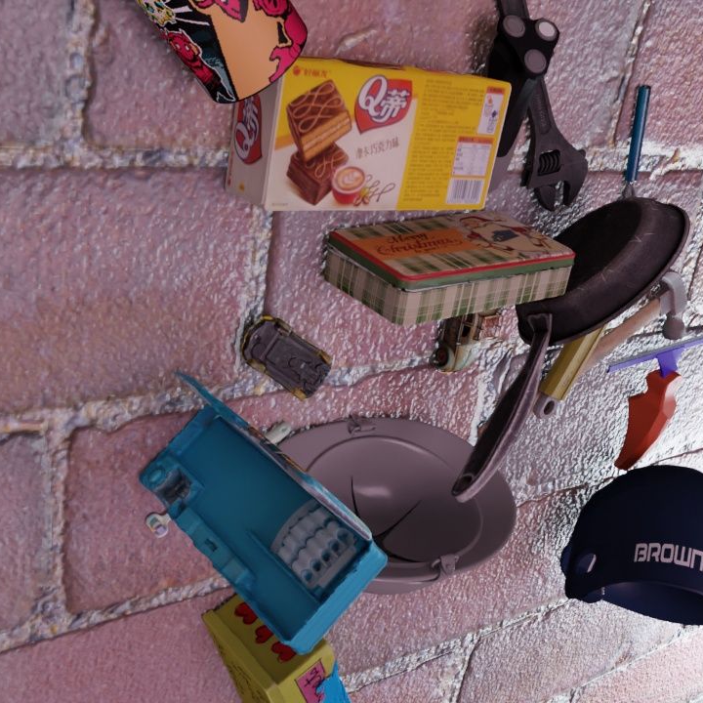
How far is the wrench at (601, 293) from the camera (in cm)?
97.9
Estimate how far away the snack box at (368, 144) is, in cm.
71.3
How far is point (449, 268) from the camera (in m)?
0.757
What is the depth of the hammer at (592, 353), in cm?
103.7
